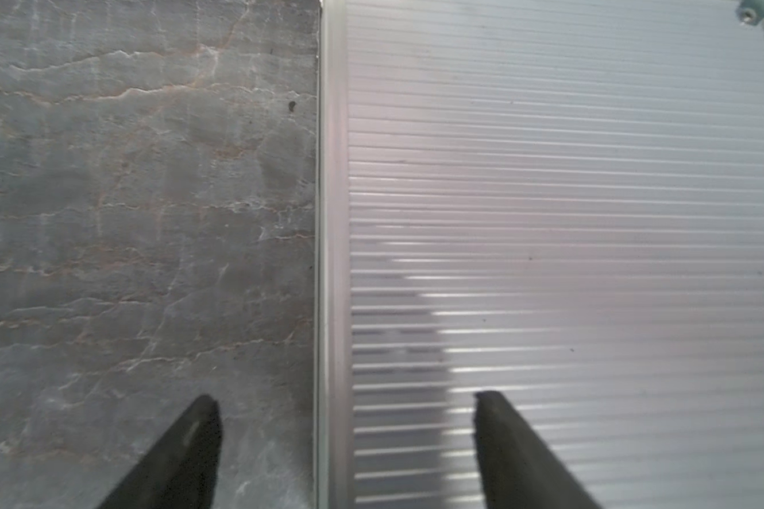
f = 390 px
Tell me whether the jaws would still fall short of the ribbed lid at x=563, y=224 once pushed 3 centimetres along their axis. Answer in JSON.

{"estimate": true}

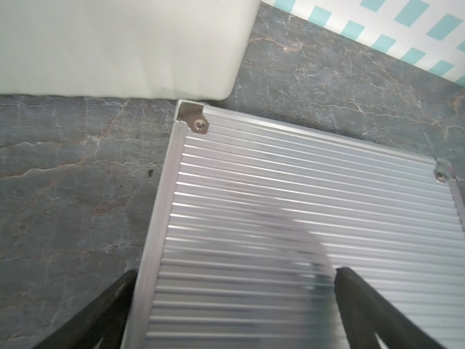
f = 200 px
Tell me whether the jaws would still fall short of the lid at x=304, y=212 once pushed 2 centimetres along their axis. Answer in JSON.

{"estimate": true}

